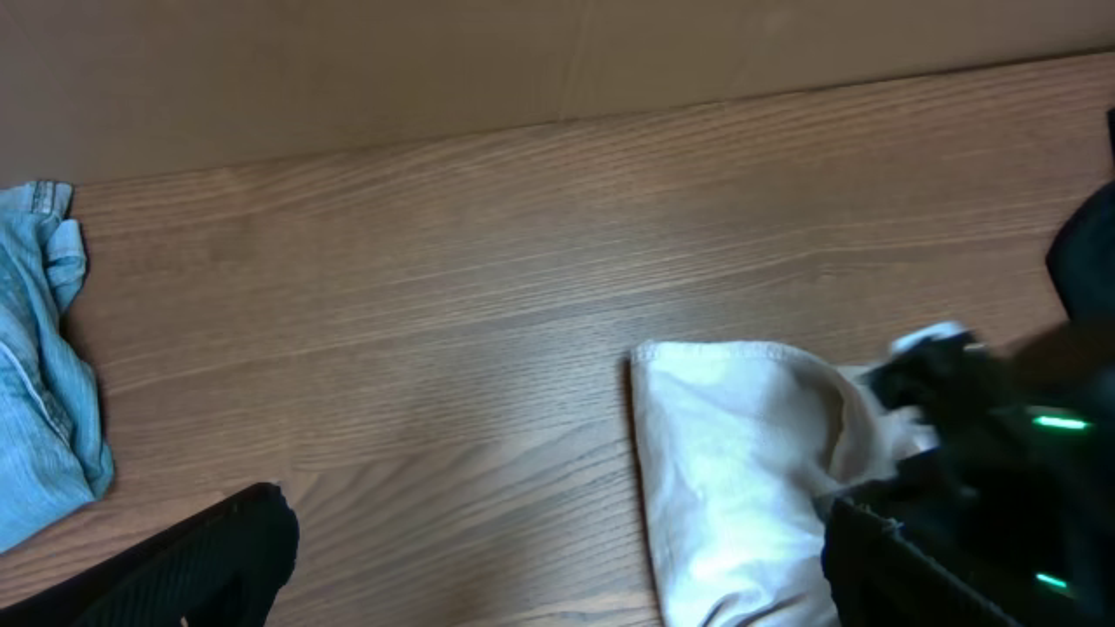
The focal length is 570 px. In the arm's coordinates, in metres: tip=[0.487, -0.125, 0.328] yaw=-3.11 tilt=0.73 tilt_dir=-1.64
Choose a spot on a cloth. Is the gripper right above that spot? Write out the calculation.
Cloth: pixel (56, 458)
Going straight down, the gripper lands at: (514, 479)
Error right in the picture: about -0.295 m
Error up in the picture: about 0.010 m
Picture right, in the arm's axes = (cos(yaw), sin(yaw)) = (cos(-3.11), sin(-3.11)) = (-1.000, -0.032)
Picture up, in the arm's axes = (-sin(yaw), cos(yaw)) = (0.032, -1.000)
Move = error right * picture right + error up * picture up = -0.295 * (-1.000, -0.032) + 0.010 * (0.032, -1.000) = (0.295, -0.001) m
New position = tip + move = (0.487, -0.125) + (0.295, -0.001) = (0.782, -0.126) m
Distance to move = sqrt(0.295^2 + (-0.001)^2) = 0.295 m
Lined up (within 0.02 m)? 0.295 >= 0.02, so no
